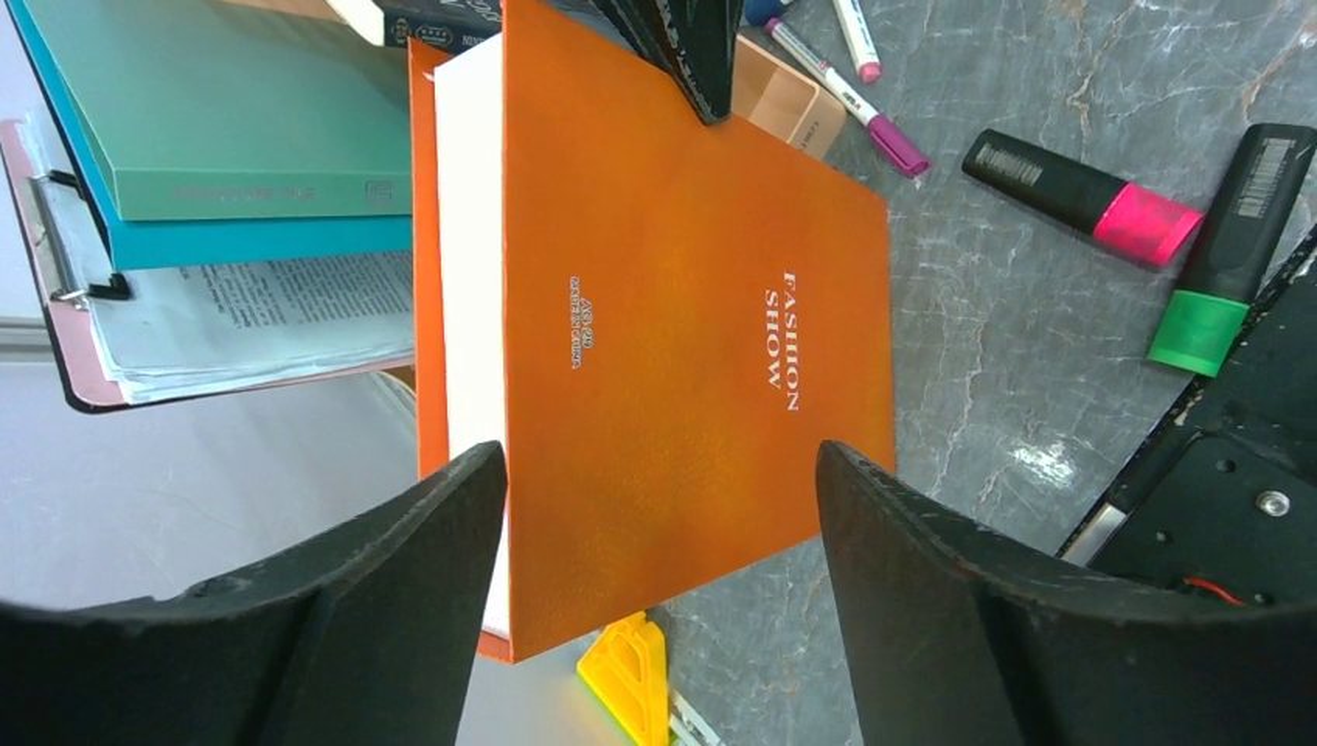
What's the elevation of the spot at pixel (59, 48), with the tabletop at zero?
305 mm

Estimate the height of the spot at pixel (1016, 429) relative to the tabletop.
0 mm

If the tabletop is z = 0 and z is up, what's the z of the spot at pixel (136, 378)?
287 mm

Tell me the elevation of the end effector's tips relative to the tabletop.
263 mm

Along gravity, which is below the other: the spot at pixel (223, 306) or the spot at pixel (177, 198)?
the spot at pixel (223, 306)

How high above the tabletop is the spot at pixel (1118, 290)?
0 mm

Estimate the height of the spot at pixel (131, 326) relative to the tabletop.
282 mm

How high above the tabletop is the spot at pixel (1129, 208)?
16 mm

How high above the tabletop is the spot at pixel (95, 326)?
295 mm

